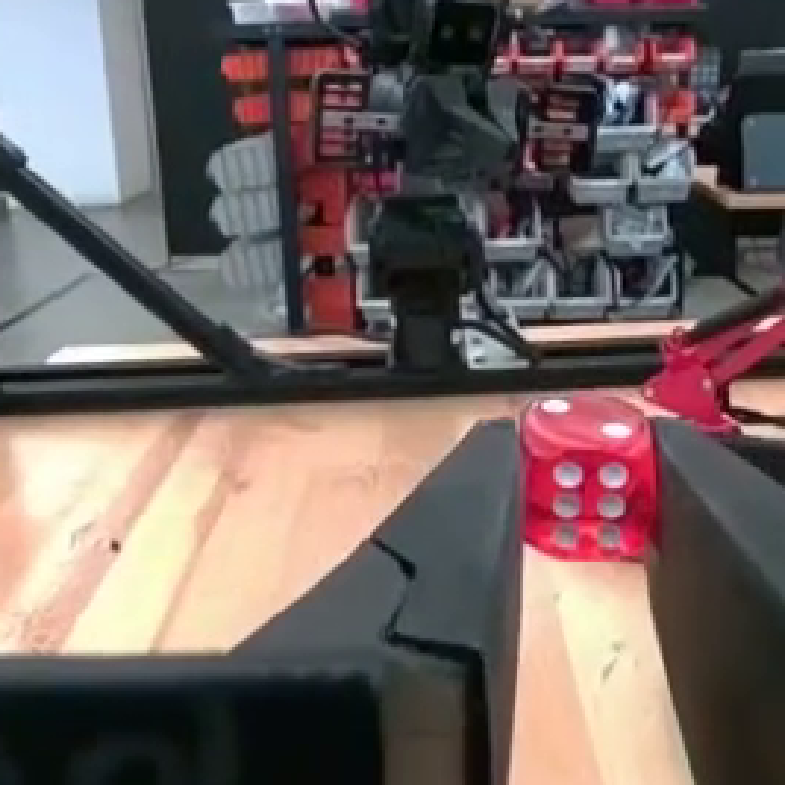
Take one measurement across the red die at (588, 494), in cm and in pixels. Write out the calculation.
Physical span ≈ 1.7 cm
Edges: (588, 395), (588, 557)
Span in pixels = 557 - 395 = 162 px
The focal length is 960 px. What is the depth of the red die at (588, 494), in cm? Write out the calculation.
Distance = focal length * physical span / span in pixels = 960 * 1.7 / 162 = 10.1 cm
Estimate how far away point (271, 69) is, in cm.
240.0
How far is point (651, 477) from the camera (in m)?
0.096
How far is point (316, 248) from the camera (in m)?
2.446
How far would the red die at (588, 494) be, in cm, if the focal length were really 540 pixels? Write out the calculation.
Distance = focal length * physical span / span in pixels = 540 * 1.7 / 162 = 5.7 cm
